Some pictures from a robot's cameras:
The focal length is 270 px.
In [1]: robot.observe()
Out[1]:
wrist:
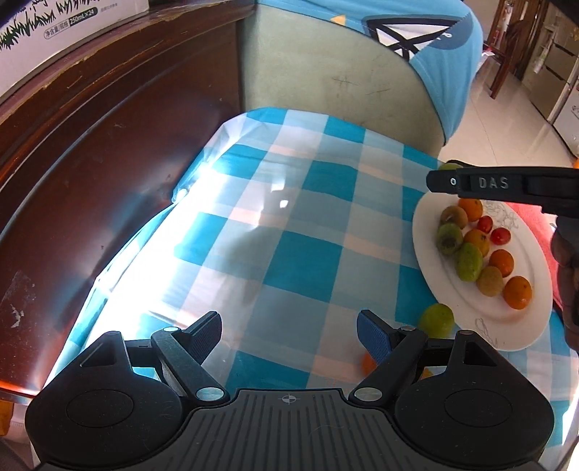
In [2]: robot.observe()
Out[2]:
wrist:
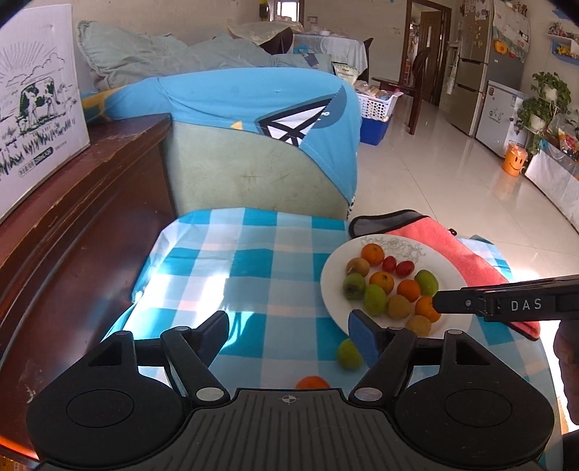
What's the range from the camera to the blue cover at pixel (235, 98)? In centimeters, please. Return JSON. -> {"estimate_cm": 33.4}
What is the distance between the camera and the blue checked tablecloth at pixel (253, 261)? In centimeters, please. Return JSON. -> {"estimate_cm": 36.9}
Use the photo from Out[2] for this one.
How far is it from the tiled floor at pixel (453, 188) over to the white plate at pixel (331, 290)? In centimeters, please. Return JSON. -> {"estimate_cm": 137.6}
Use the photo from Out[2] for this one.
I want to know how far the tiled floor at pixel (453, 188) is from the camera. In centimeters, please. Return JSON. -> {"estimate_cm": 130.5}
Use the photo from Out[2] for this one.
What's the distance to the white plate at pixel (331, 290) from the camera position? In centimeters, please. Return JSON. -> {"estimate_cm": 31.5}
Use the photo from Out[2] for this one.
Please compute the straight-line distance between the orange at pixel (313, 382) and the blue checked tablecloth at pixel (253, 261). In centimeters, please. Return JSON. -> {"estimate_cm": 19.6}
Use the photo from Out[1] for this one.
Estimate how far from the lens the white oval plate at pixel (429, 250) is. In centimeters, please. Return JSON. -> {"estimate_cm": 22.9}
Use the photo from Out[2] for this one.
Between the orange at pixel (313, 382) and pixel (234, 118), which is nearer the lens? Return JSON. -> {"estimate": "orange at pixel (313, 382)"}
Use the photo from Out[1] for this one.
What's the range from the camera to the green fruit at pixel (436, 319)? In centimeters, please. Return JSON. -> {"estimate_cm": 17.7}
